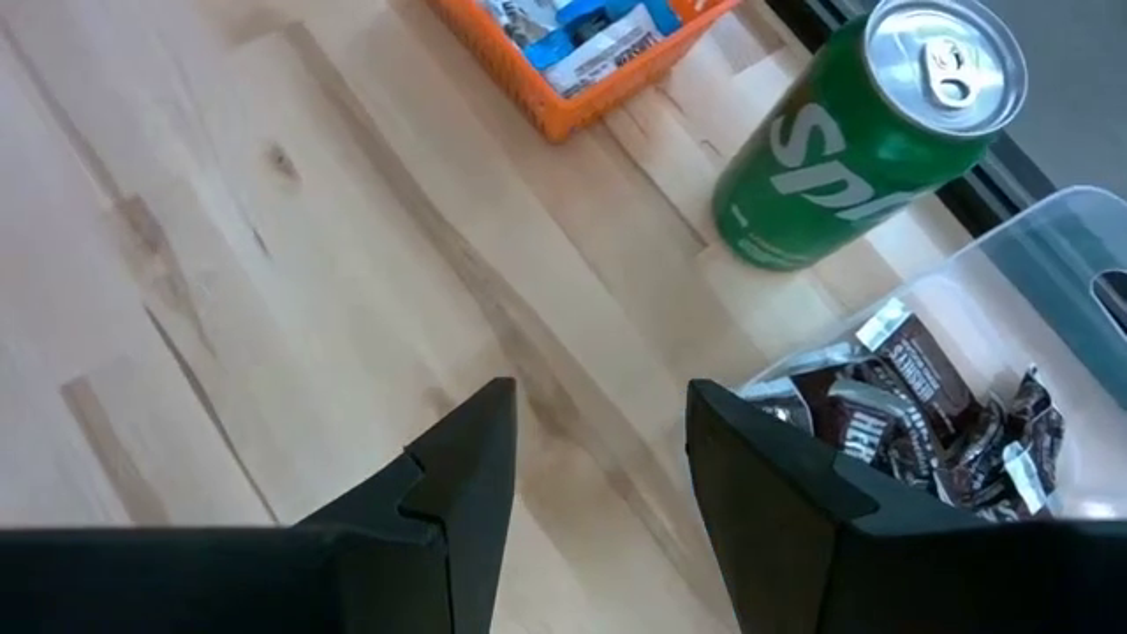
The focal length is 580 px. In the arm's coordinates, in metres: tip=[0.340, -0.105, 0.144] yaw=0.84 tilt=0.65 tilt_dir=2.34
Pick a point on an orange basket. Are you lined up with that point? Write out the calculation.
Orange basket: pixel (557, 115)
Where the gripper would land if lowered straight down: (566, 454)
Error right in the picture ~ -0.008 m
Error up in the picture ~ 0.139 m
Picture right, in the arm's axes = (cos(yaw), sin(yaw)) = (cos(0.84), sin(0.84)) = (0.667, 0.745)
Picture up, in the arm's axes = (-sin(yaw), cos(yaw)) = (-0.745, 0.667)
Move = error right * picture right + error up * picture up = -0.008 * (0.667, 0.745) + 0.139 * (-0.745, 0.667) = (-0.109, 0.087) m
New position = tip + move = (0.340, -0.105) + (-0.109, 0.087) = (0.231, -0.018) m
Length of the move = sqrt((-0.109)**2 + 0.087**2) = 0.139 m
Lined up (within 0.02 m)? 0.139 >= 0.02, so no
